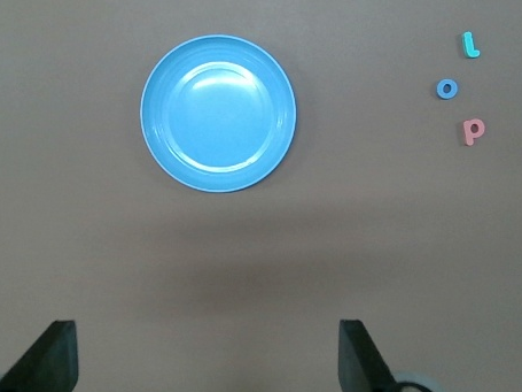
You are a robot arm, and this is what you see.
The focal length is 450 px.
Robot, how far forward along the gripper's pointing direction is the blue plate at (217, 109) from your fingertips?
About 422 millimeters along the axis.
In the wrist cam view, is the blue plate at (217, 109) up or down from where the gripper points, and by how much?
Moving 92 millimeters up aligns it.
